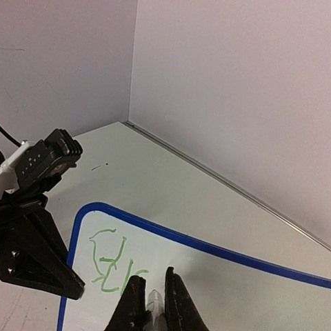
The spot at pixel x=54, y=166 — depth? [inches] Approximately 6.3 inches.
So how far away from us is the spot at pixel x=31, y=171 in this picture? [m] Its depth is about 0.156 meters.
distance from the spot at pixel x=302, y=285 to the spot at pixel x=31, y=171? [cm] 21.3 centimeters
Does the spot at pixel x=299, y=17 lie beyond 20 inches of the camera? No.
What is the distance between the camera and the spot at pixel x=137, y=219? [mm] Close to 162 millimeters.
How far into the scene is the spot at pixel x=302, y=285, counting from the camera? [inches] The depth is 5.3 inches.
